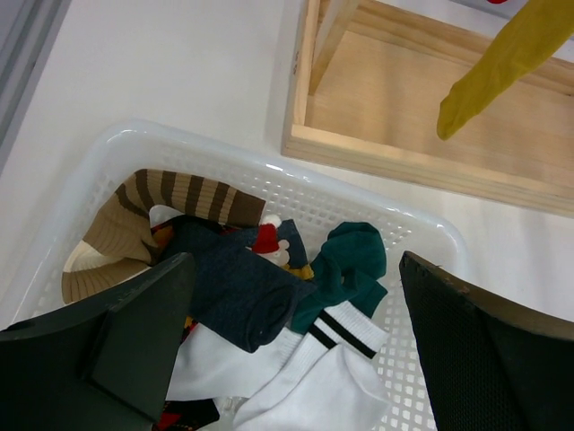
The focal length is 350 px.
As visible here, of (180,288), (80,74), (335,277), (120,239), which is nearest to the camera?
(180,288)

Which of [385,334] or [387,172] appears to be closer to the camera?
[385,334]

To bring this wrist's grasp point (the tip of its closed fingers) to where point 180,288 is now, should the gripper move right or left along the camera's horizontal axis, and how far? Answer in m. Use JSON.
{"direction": "left", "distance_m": 0.043}

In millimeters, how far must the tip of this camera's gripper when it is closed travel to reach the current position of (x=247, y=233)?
194

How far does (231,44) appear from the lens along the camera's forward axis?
46.0cm

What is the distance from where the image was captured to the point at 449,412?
0.330 ft

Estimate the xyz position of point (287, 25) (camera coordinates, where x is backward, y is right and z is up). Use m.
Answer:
(-0.492, -0.006, 0.269)

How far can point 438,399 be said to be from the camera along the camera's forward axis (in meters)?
0.110

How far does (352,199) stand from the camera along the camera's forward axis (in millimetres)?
321

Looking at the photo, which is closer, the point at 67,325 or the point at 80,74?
the point at 67,325

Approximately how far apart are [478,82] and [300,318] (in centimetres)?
26.9

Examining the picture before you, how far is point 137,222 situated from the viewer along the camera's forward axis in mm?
319

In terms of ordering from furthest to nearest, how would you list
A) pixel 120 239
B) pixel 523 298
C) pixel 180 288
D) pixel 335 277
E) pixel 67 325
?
pixel 523 298
pixel 335 277
pixel 120 239
pixel 180 288
pixel 67 325

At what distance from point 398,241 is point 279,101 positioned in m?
0.233

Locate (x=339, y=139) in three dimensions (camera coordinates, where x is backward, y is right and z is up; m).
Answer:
(-0.394, 0.054, 0.086)

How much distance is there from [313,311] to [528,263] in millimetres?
321

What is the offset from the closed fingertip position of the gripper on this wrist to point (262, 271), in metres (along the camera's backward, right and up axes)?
(-0.160, -0.027, -0.030)

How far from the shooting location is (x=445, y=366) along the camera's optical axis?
0.104 meters

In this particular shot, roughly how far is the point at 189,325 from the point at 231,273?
0.058 meters

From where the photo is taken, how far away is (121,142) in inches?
11.20

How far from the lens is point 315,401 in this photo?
33.9 cm

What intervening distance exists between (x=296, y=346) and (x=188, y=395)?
4.39 inches

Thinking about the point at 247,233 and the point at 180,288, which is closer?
the point at 180,288

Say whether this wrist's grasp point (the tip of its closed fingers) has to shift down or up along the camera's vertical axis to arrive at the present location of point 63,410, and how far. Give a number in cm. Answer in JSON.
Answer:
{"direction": "down", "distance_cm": 2.1}

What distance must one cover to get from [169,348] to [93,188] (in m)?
0.201

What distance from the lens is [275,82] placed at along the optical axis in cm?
45.9

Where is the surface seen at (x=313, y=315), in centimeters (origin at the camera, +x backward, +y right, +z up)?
(-35.9, 2.2, -10.2)
